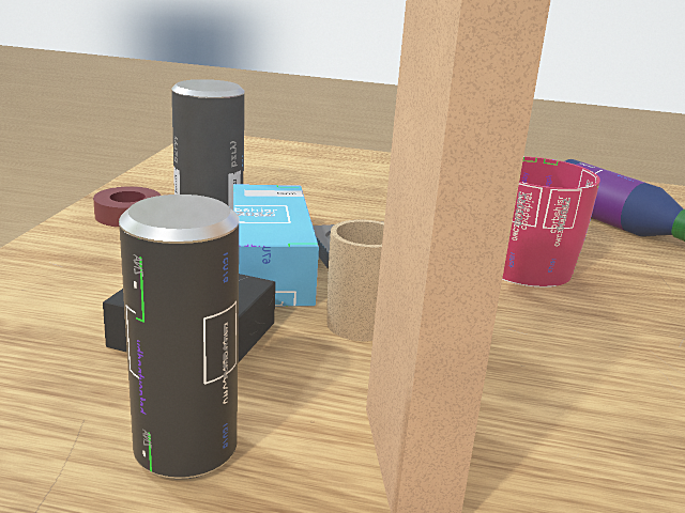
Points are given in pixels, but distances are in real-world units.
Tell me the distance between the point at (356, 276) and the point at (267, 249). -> 76 mm
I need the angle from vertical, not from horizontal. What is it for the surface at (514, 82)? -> 0 degrees
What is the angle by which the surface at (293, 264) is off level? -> 90 degrees
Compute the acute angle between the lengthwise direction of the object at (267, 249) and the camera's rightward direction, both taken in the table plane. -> 82 degrees
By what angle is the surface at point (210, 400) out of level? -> 90 degrees
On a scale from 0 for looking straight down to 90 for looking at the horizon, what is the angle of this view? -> 66 degrees
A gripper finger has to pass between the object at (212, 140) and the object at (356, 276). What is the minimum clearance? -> 200 mm
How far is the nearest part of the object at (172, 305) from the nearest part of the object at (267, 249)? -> 135 mm
